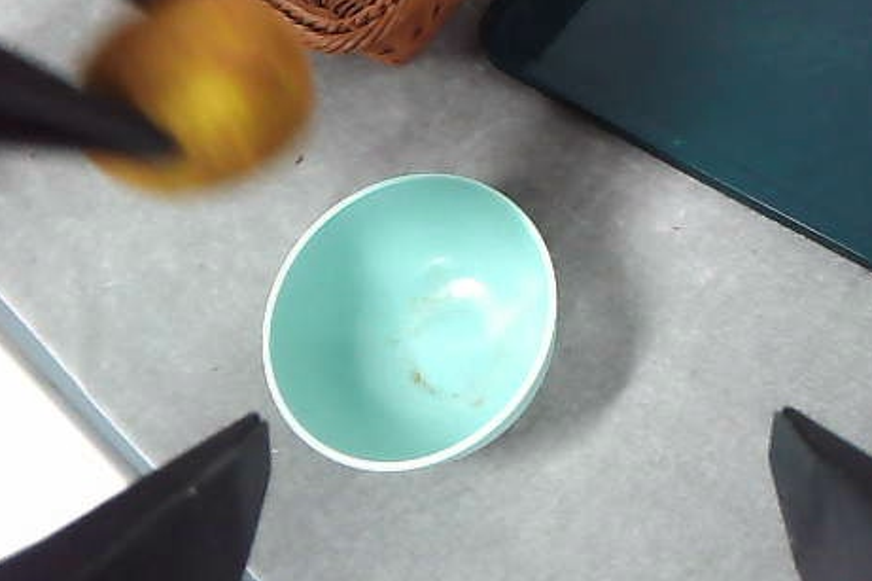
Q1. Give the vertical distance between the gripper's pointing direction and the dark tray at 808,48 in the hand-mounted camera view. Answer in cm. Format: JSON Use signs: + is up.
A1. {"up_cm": 1.0}

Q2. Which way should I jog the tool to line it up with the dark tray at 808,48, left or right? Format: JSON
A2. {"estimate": "right"}

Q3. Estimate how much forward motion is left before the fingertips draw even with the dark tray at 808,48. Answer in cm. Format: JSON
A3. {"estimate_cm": 29.2}

